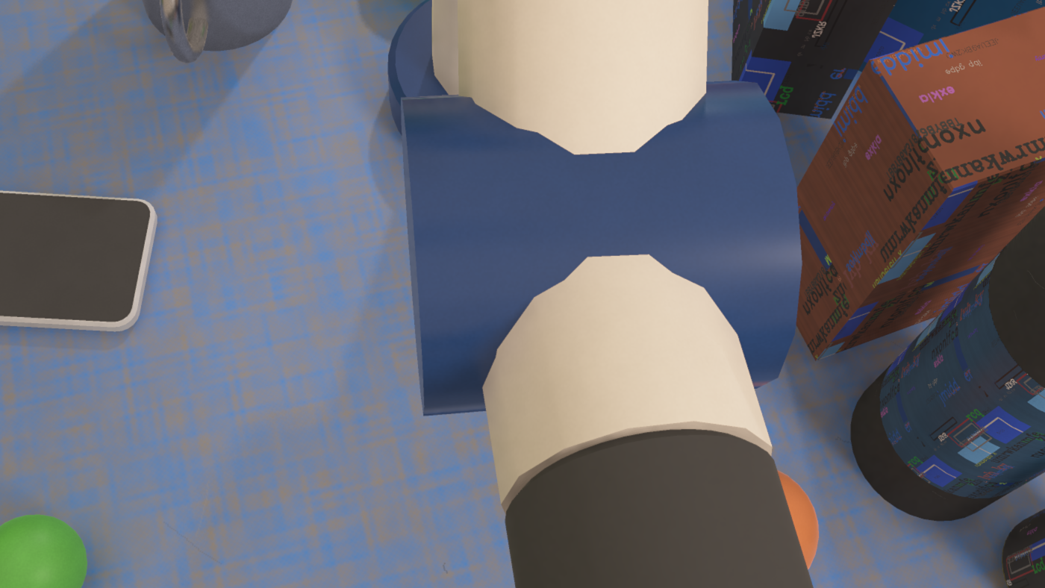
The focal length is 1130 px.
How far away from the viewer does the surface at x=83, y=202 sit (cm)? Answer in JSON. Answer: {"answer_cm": 55.8}
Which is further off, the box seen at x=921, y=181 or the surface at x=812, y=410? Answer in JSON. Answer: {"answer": "surface at x=812, y=410"}
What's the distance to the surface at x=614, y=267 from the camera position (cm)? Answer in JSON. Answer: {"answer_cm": 25.7}
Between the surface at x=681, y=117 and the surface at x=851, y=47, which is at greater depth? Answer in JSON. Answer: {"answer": "surface at x=851, y=47"}
